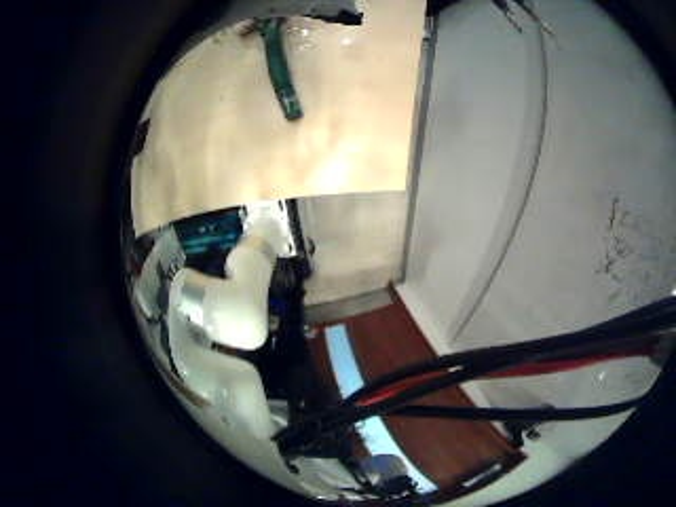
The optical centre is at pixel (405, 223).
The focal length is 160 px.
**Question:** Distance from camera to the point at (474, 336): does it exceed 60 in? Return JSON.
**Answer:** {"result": false}

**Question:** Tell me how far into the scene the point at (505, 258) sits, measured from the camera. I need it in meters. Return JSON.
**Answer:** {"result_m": 0.624}

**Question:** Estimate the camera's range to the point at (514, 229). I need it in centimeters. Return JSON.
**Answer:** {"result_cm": 59.0}

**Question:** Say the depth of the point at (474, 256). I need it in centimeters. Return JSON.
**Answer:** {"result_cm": 81.0}

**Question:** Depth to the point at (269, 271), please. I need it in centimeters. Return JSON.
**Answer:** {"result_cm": 22.7}

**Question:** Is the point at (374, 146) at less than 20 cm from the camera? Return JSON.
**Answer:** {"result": false}

